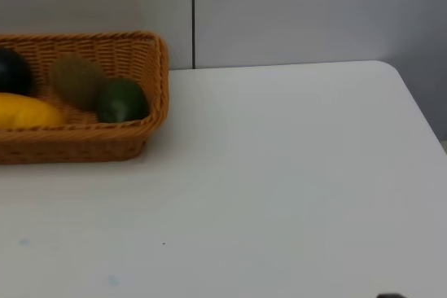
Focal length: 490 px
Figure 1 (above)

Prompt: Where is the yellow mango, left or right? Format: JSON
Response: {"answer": "left"}

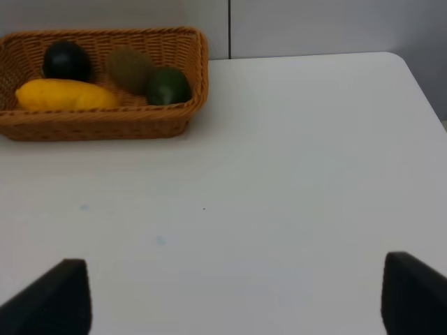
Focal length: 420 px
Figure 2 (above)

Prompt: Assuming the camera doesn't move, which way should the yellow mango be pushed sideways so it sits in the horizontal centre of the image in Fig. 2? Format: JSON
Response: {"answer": "right"}

